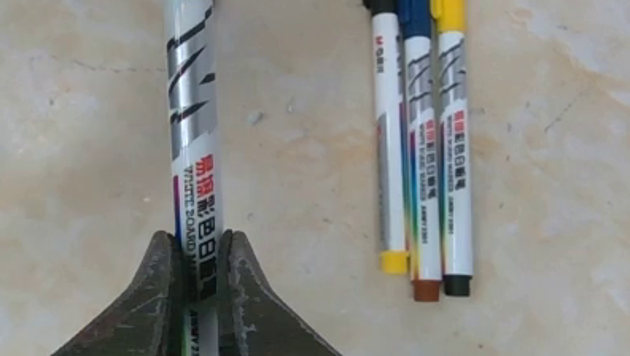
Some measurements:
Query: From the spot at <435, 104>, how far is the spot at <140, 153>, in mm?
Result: 115 millimeters
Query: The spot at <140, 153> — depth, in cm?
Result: 26.5 centimeters
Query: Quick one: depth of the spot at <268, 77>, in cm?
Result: 27.3 centimeters
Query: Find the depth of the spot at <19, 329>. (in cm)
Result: 25.0 centimeters
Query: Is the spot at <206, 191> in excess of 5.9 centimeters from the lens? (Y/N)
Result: Y
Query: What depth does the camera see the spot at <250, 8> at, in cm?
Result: 27.9 centimeters
